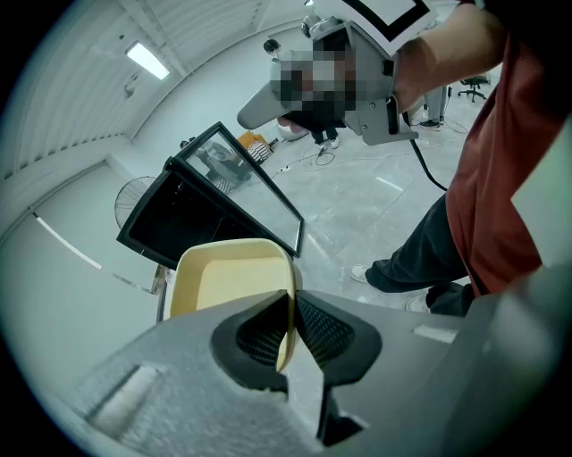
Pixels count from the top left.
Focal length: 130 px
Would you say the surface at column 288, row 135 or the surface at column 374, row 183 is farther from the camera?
The surface at column 288, row 135
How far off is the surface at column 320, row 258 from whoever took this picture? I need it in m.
1.029 m
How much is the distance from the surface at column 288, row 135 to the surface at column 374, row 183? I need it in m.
2.420 m
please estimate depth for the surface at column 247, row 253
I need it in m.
0.149 m
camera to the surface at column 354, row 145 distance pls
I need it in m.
1.573 m
